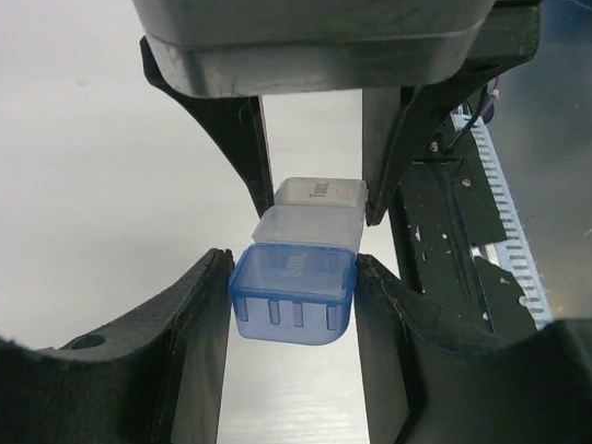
**Question:** Measure how much further back the surface at 351,161 is relative to the surface at 13,428. Answer in metres.
**Answer:** 0.430 meters

**Question:** Which sits closer to the camera, the surface at 456,196 or the surface at 424,390, in this frame?
**Answer:** the surface at 424,390

**Question:** The surface at 18,131 is less than 0.9 meters from camera, true? True or false?
**Answer:** true

**Question:** From the camera's point of view, is the surface at 419,231 or the surface at 21,268 farther away?
**Answer:** the surface at 419,231

